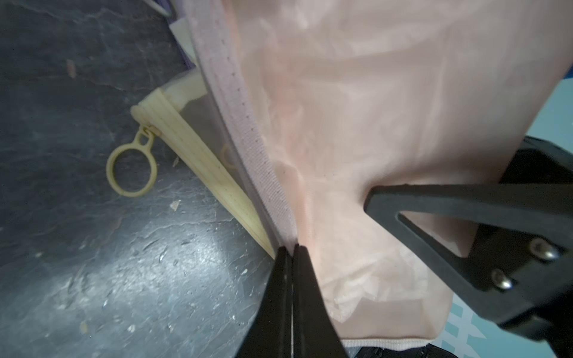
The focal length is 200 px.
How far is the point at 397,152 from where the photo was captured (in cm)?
10.1

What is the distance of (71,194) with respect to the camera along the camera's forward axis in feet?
0.296

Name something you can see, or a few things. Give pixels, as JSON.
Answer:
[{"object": "ring zip-pull", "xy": [154, 169]}]

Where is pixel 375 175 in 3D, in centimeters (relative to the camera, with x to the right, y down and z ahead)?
(4.6, 0.1, 10.6)

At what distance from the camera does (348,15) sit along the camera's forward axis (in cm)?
7.4

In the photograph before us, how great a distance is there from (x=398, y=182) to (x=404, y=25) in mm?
67

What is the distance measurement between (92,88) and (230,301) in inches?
5.94

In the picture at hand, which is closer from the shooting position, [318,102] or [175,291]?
[318,102]

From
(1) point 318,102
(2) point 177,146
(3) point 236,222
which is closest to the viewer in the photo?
(1) point 318,102

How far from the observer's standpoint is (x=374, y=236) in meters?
0.124

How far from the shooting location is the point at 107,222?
0.100 meters

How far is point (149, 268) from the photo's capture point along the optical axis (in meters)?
0.115

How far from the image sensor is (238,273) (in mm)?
157

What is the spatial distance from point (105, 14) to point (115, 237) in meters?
0.098

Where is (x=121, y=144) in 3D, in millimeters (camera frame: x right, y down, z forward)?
(-83, -14, 99)

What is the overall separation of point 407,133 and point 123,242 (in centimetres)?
15.4

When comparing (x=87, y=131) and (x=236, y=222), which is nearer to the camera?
(x=87, y=131)

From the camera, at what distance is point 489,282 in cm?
8.8
